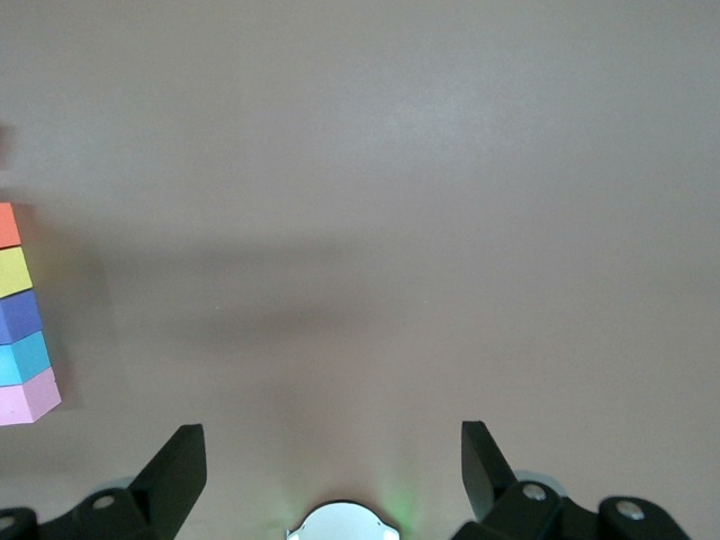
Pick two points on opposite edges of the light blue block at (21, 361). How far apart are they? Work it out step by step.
True size ≈ 5.7 cm
Endpoints: (16, 342), (27, 380)
Size in the image = sqrt((27 - 16)^2 + (380 - 342)^2) = 40 px
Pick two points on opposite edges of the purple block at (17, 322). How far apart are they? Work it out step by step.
True size ≈ 6.2 cm
Endpoints: (11, 295), (22, 338)
Size in the image = sqrt((22 - 11)^2 + (338 - 295)^2) = 44 px
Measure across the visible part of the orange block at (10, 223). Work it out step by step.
True size ≈ 5.7 cm
Endpoints: (10, 205), (10, 245)
Size in the image = 245 - 205 = 40 px
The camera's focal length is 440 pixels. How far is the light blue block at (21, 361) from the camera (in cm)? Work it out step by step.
Depth = focal length * true size / size in the image = 440 * 5.7 / 40 = 62.7 cm
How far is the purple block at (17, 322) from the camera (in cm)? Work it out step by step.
Depth = focal length * true size / size in the image = 440 * 6.2 / 44 = 62.0 cm
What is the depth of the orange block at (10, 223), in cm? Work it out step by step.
Depth = focal length * true size / size in the image = 440 * 5.7 / 40 = 62.7 cm
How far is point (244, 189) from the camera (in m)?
0.606
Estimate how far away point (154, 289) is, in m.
0.638
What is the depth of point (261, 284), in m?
0.636
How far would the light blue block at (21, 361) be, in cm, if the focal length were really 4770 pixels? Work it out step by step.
Depth = focal length * true size / size in the image = 4770 * 5.7 / 40 = 679.7 cm
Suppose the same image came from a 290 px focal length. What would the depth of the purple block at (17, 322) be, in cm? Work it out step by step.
Depth = focal length * true size / size in the image = 290 * 6.2 / 44 = 40.9 cm
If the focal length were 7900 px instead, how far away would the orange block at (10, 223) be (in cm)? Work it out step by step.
Depth = focal length * true size / size in the image = 7900 * 5.7 / 40 = 1125.8 cm
